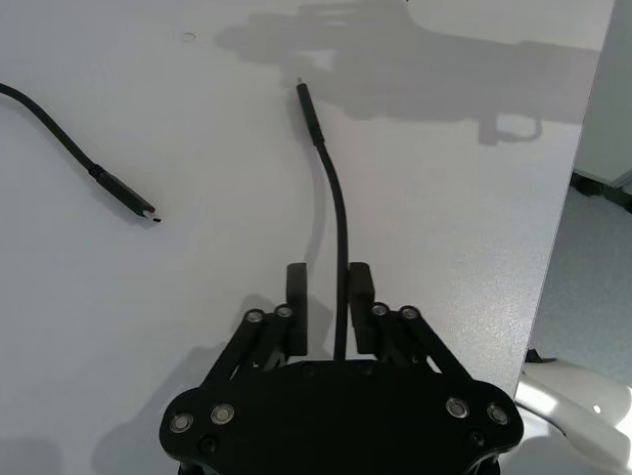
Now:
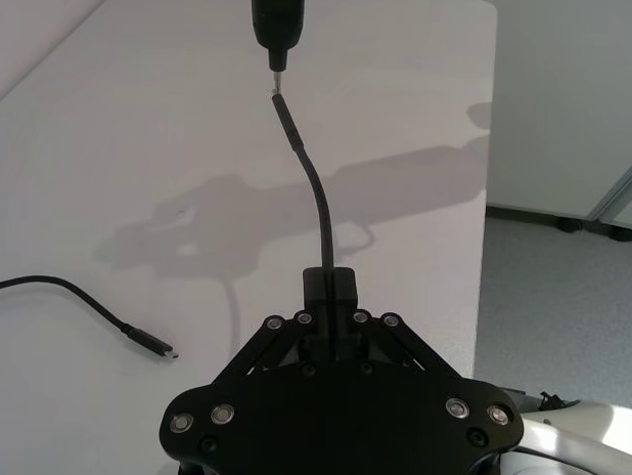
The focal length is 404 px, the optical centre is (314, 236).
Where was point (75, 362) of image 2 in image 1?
[21, 201]
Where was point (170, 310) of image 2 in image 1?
[158, 160]
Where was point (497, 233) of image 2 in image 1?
hidden
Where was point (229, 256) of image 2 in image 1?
[247, 108]
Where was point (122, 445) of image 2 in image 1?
[71, 318]
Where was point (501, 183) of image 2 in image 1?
hidden
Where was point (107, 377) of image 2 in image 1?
[63, 228]
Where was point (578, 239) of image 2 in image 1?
[594, 204]
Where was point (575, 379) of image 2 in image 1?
[550, 338]
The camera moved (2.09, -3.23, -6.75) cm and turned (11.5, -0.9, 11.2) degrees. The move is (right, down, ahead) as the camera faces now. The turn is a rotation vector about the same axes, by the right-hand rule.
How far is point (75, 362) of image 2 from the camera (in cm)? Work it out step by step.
In image 1: (21, 201)
Lens distortion: small
Without the rotation = (21, 201) rotated by (-11.5, 0.9, -11.2) degrees = (32, 339)
Shift in x = 32 - 75 = -43 px
Pixels from centre = 32 - 314 = -282 px
Depth = (focal length * move right - pixels from centre * move ahead) / shift = (404 * 2.09 - (-282) * (-6.75)) / (-43) = (844.36 - 1903.5) / (-43) = -1059.14 / (-43) = 24.6 cm
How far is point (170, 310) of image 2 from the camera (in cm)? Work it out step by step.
In image 1: (158, 160)
Lens distortion: small
Without the rotation = (158, 160) rotated by (-11.5, 0.9, -11.2) degrees = (163, 272)
Shift in y = 272 - 310 = -38 px
Pixels from centre = 272 - 236 = 36 px
Depth = (focal length * move down - pixels from centre * move ahead) / shift = (404 * (-3.23) - 36 * (-6.75)) / (-38) = (-1304.92 - (-243)) / (-38) = -1061.92 / (-38) = 27.9 cm
